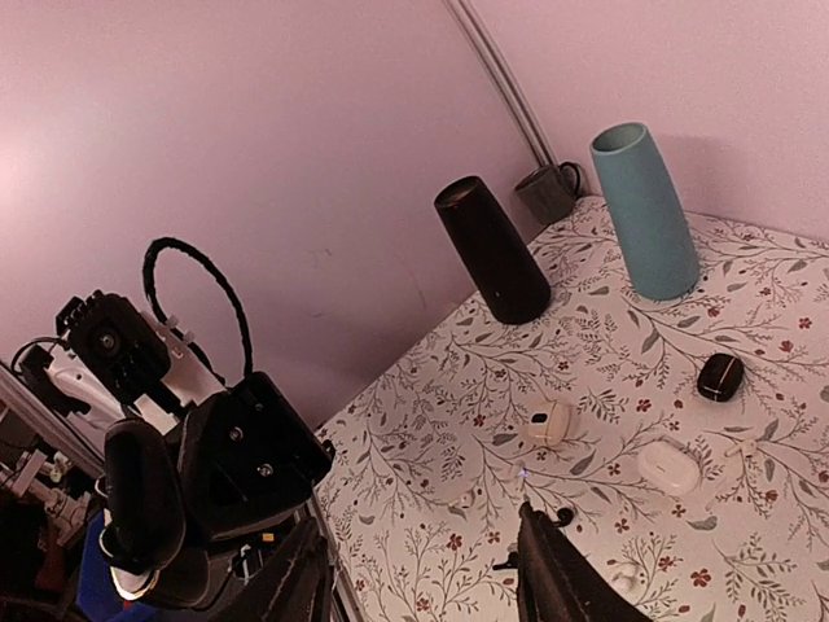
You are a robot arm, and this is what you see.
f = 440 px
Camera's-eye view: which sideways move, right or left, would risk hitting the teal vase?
Right
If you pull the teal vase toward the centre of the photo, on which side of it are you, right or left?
Left
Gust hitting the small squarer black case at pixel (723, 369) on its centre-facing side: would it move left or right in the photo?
Right
